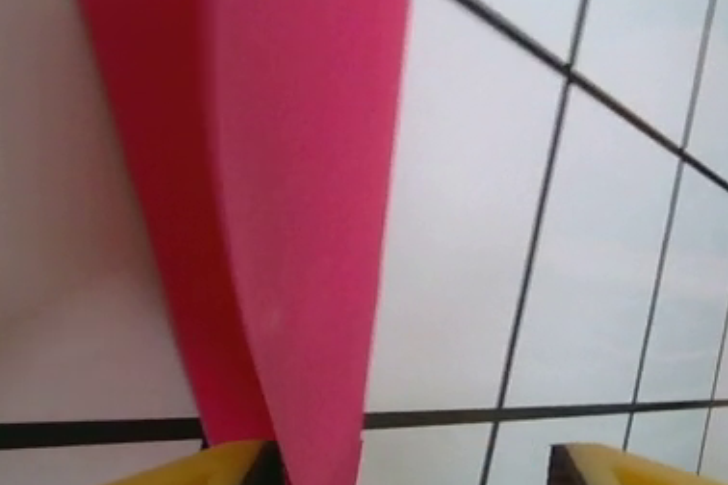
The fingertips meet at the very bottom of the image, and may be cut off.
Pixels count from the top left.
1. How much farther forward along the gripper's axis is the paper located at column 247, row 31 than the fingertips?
6.0 cm
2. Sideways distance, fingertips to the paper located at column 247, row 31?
Left by 2.8 cm
